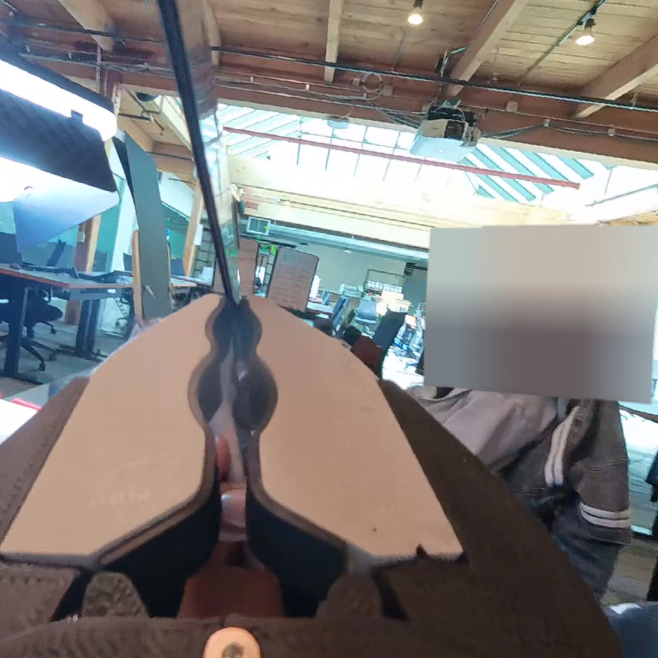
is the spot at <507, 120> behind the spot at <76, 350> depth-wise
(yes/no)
Yes.

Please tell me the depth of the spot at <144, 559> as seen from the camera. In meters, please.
0.06 m.

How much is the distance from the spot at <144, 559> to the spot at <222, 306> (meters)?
0.07 m.

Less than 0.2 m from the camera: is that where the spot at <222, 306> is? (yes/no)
Yes.

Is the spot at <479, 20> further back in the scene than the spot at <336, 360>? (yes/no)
Yes.

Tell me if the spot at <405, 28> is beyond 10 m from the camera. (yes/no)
No.

